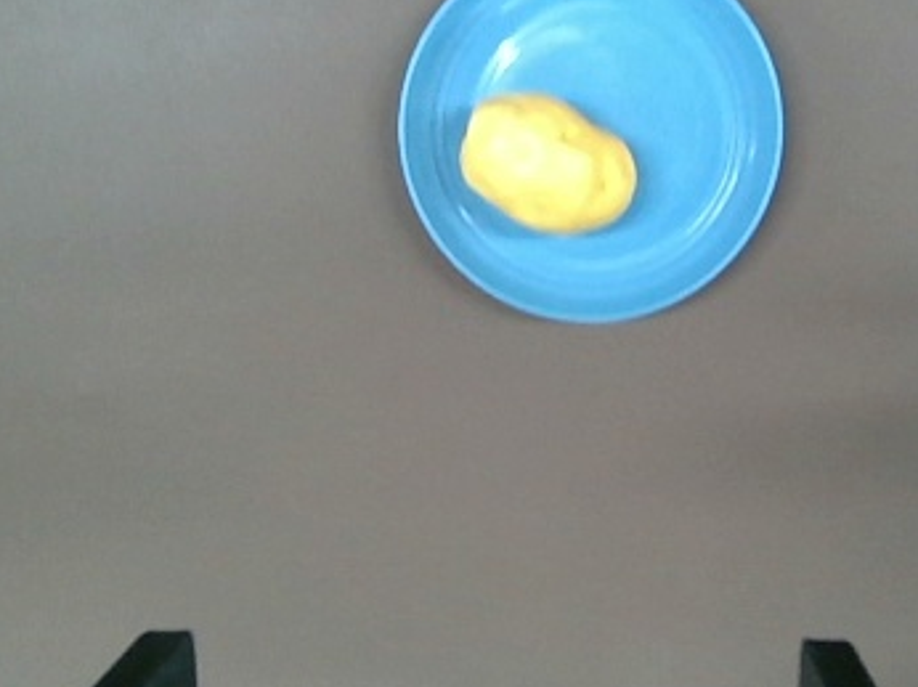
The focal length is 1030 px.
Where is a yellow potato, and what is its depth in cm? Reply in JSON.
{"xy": [563, 176], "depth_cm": 50.7}
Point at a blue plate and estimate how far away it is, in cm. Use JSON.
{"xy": [600, 22], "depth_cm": 54.1}
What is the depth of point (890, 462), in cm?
58.8
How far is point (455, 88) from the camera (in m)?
0.547
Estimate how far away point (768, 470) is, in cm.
59.1
